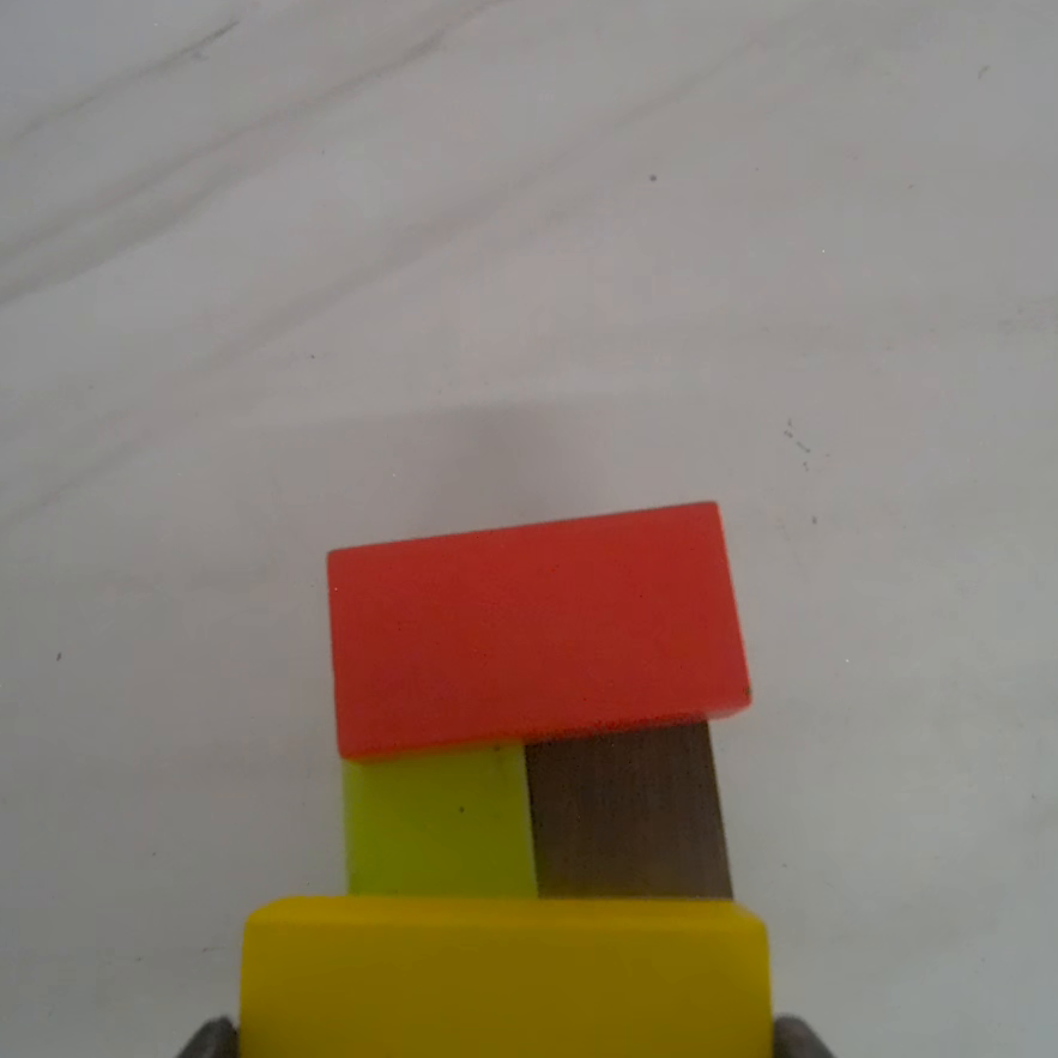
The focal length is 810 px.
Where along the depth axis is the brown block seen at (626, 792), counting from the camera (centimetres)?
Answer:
12.7 cm
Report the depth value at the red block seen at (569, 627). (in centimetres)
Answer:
11.8 cm
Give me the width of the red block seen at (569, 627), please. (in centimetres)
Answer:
3.0 cm
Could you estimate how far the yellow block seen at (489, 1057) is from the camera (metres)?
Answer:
0.089 m
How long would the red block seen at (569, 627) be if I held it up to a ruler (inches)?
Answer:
2.3 in
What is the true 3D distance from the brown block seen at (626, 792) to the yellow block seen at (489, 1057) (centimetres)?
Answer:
4.7 cm
